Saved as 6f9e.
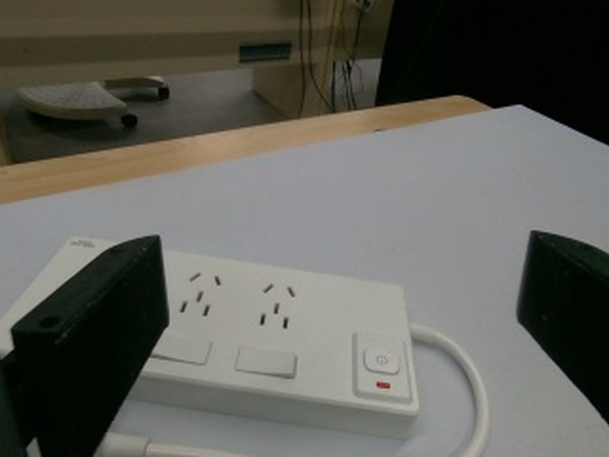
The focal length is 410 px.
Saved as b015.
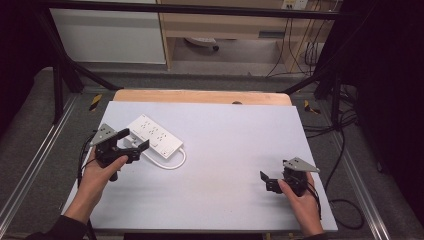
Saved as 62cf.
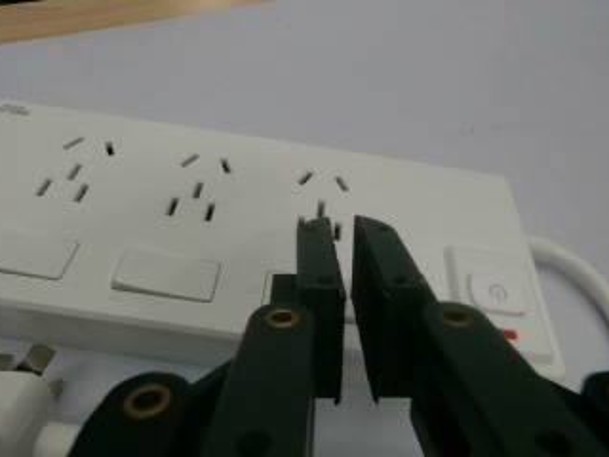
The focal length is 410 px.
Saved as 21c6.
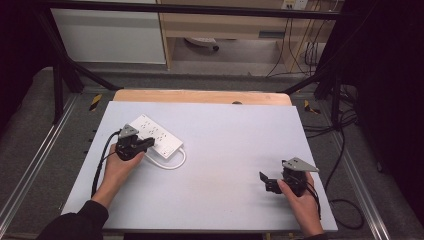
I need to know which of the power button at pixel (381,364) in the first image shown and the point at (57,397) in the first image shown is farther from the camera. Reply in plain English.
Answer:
The power button at pixel (381,364) in the first image shown, by depth.
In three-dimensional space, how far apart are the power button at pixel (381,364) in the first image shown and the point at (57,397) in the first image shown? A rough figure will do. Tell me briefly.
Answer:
About 17 centimetres.
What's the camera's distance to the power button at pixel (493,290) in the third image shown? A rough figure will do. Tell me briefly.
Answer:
I'd say 13 centimetres.
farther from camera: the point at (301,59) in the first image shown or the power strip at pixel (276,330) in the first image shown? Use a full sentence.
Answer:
I think the point at (301,59) in the first image shown.
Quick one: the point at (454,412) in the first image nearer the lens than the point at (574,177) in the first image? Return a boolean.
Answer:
True
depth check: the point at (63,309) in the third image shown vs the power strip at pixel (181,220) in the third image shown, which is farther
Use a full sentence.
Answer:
That would be the power strip at pixel (181,220) in the third image shown.
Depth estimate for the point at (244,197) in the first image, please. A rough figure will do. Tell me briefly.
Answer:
Roughly 36 centimetres from the viewpoint.
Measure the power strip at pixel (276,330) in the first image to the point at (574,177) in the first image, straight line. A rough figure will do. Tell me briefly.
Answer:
They're about 41 centimetres apart.
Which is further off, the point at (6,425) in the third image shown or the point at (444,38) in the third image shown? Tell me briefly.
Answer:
the point at (444,38) in the third image shown
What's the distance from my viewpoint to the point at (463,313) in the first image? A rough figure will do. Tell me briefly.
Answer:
Roughly 28 centimetres from the viewpoint.
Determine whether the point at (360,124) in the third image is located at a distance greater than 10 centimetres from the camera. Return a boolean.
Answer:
True
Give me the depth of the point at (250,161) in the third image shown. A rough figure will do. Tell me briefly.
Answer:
16 centimetres from the camera.
